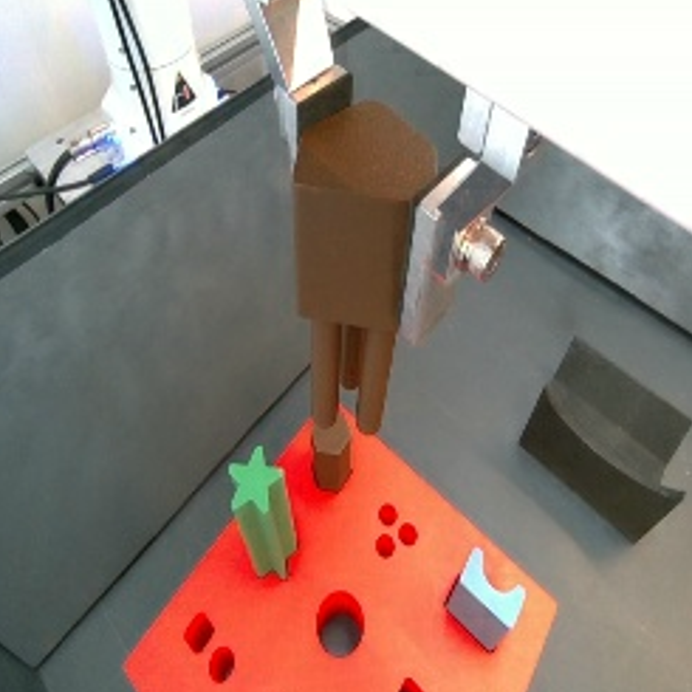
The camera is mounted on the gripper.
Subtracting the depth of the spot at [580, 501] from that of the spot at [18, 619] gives -81 millimetres.
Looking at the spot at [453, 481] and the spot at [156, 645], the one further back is the spot at [453, 481].
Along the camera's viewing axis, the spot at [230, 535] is 360 millimetres out.
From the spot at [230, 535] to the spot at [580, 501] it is 328 millimetres.
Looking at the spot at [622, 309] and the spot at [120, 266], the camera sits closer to the spot at [120, 266].
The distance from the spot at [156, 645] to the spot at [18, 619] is 125 millimetres.
